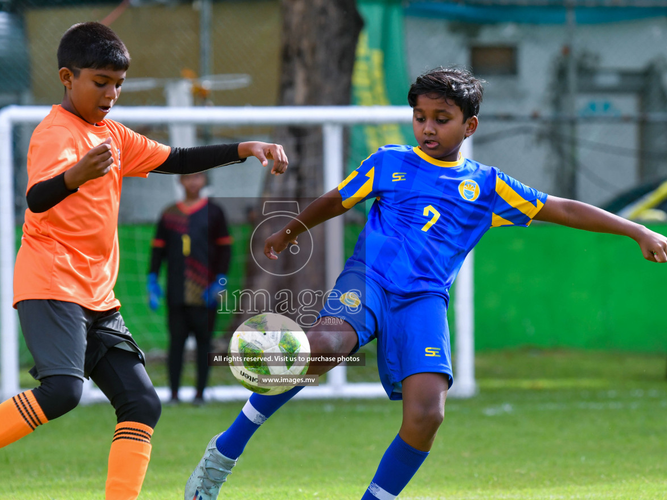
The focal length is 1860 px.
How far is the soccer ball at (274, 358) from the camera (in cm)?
647.3
